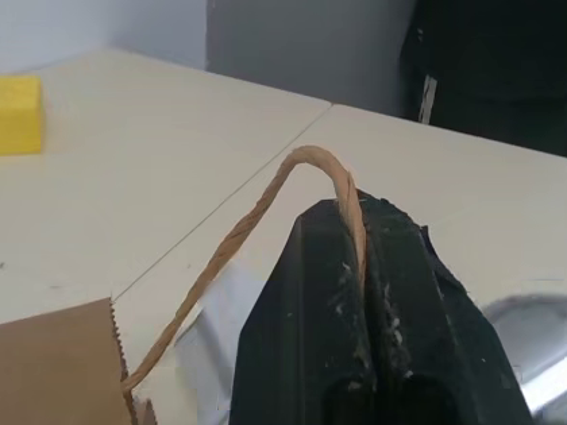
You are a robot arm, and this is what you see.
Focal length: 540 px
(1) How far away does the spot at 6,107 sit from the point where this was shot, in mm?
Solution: Around 493mm.
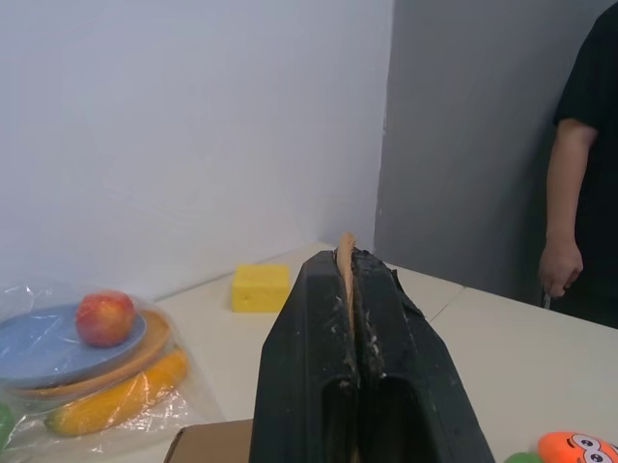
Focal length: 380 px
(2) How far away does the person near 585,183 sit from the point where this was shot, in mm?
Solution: Around 838mm.
